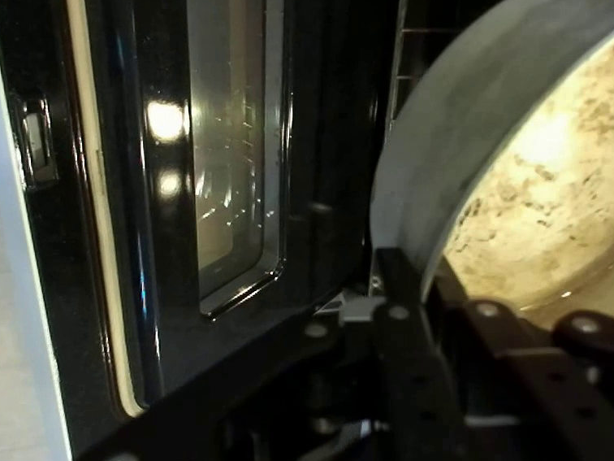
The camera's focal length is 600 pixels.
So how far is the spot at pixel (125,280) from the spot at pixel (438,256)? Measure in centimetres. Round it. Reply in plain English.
Measured point to point, the spot at pixel (125,280) and the spot at pixel (438,256) are 43cm apart.

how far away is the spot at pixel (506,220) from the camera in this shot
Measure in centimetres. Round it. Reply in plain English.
From the viewpoint of this photo, the spot at pixel (506,220) is 22cm away.

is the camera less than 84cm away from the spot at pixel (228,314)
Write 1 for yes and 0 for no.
1

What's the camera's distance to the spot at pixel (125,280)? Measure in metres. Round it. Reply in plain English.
Relative to the camera, the spot at pixel (125,280) sits at a depth of 0.53m.

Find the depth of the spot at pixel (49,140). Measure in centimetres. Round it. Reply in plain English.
From the viewpoint of this photo, the spot at pixel (49,140) is 45cm away.

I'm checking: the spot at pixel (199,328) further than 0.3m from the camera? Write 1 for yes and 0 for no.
1

